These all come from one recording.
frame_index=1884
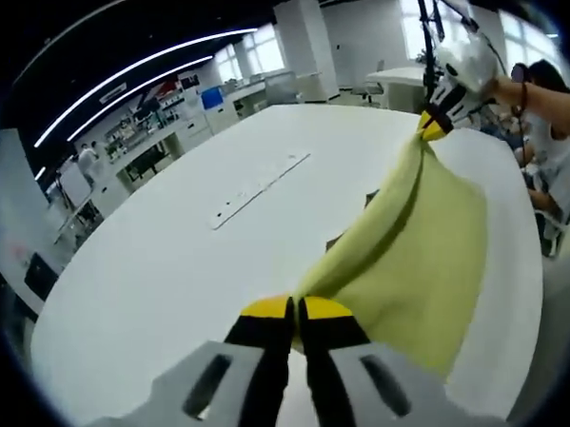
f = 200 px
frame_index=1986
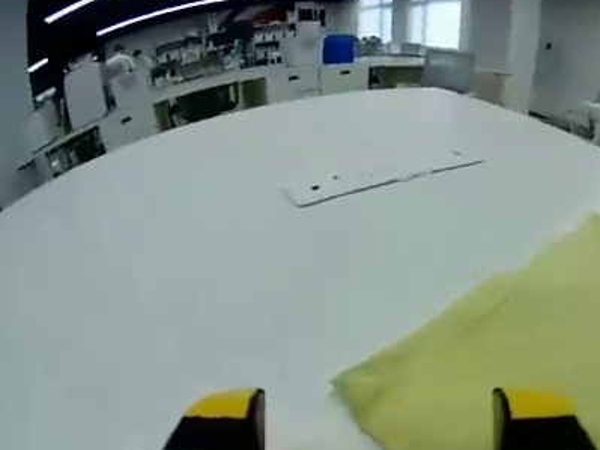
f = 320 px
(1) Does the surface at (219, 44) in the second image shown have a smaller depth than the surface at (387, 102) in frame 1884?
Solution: No.
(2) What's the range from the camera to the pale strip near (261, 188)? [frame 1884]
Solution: 0.427m.
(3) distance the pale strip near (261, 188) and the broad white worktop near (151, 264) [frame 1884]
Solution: 0.291m.
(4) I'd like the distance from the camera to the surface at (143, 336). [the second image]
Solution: 0.218m.
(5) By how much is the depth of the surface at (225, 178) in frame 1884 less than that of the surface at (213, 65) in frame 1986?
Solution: 2.925m.
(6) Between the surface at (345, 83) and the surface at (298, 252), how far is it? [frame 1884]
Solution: 5.118m.
